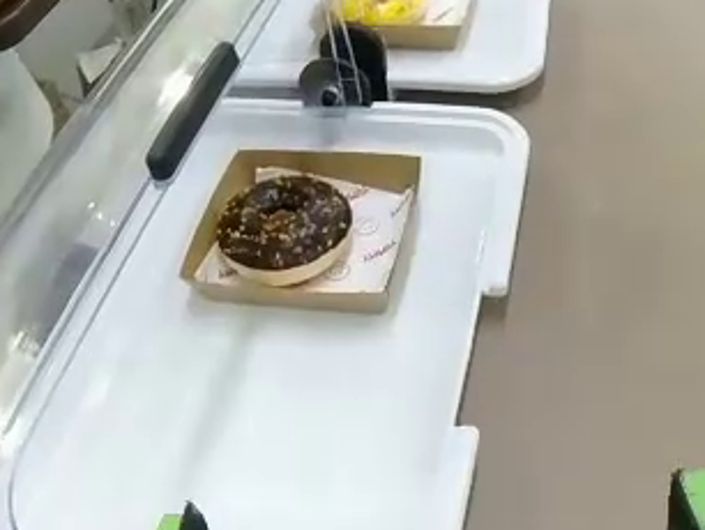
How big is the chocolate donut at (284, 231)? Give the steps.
Actual size ≈ 8.9 cm
Edge pixels: (217, 230), (349, 230)
Size in pixels = 349 - 217 = 132 px
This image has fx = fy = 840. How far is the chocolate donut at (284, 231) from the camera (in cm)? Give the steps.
Depth = focal length × actual size / size in pixels = 840 × 8.9 / 132 = 56.6 cm
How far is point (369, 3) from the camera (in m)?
0.739
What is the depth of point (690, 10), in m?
0.746
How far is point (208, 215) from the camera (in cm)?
57.5
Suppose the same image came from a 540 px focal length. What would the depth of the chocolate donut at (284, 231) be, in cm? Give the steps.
Depth = focal length × actual size / size in pixels = 540 × 8.9 / 132 = 36.4 cm
